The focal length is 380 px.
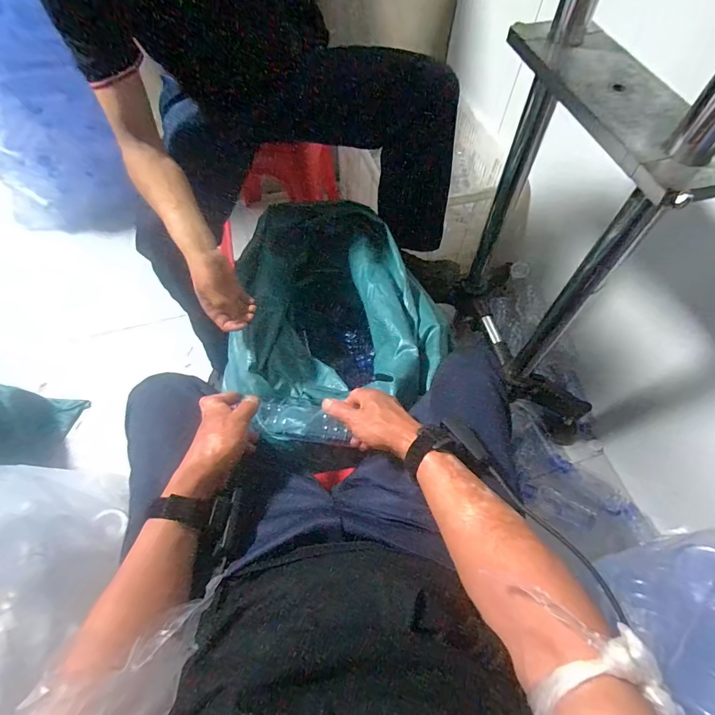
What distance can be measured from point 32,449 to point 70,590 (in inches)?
28.57

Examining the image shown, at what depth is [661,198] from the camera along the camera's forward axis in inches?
15.76

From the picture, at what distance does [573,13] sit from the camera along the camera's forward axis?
20.52 inches

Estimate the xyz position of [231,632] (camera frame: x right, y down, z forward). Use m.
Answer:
(-0.107, 0.236, 0.326)

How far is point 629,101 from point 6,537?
2.944 feet

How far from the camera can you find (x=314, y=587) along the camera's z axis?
1.208 ft

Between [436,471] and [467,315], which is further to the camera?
[467,315]

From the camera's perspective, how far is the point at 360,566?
384mm

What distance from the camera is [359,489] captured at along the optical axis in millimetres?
475

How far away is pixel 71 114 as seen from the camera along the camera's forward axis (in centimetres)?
120.0

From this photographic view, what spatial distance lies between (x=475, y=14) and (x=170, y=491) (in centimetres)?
143.8

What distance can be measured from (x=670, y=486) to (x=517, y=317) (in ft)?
1.86

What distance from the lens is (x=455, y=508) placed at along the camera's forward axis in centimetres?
37.3

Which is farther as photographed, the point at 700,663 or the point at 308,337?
the point at 308,337

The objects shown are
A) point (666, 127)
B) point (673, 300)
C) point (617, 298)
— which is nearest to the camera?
point (666, 127)

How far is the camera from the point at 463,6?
3.815ft

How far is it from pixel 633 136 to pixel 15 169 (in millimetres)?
1645

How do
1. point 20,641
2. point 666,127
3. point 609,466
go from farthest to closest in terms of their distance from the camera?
1. point 609,466
2. point 666,127
3. point 20,641

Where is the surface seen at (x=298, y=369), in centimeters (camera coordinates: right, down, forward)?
(-11.4, 2.6, 75.5)

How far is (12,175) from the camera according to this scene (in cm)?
127.7

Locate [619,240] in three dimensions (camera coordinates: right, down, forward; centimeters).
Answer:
(36.8, -16.2, 52.7)

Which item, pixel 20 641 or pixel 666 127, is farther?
pixel 666 127

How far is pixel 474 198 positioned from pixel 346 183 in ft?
1.65
